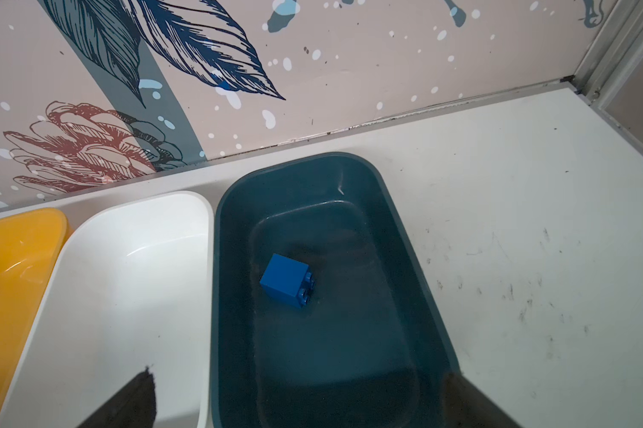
**Question:** Tell the distance of the fingers tips to the blue brick at 287,282. (in m) Tell me briefly.
**Answer:** Measured from the fingertips, the blue brick at 287,282 is 0.168 metres away.

